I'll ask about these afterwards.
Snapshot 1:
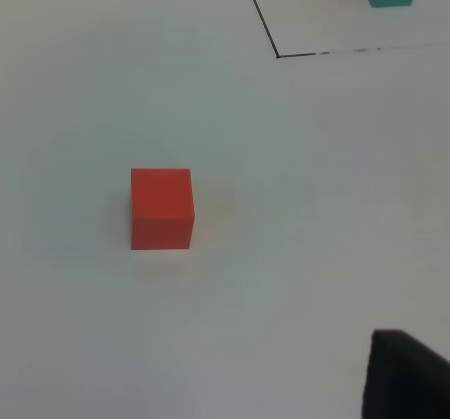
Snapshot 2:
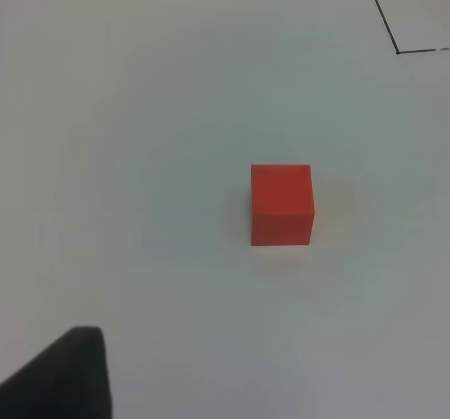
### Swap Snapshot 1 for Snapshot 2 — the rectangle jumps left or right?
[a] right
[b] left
[a] right

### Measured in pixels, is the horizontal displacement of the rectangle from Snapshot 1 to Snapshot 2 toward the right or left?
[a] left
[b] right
[b] right

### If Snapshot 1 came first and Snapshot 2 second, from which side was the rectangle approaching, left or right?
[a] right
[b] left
[b] left

